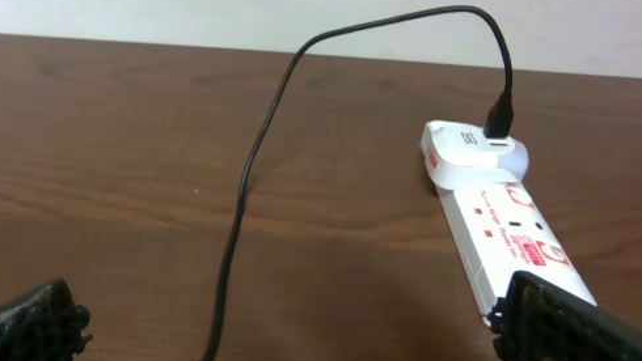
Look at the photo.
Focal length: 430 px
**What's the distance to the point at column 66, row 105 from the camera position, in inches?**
~16.6 in

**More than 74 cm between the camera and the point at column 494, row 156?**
No

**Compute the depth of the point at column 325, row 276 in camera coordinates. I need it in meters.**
~0.281 m

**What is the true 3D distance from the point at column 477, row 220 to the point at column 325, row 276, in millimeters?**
~115 mm

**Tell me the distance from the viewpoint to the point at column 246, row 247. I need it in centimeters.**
~29.4 cm

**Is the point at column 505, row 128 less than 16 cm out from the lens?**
No

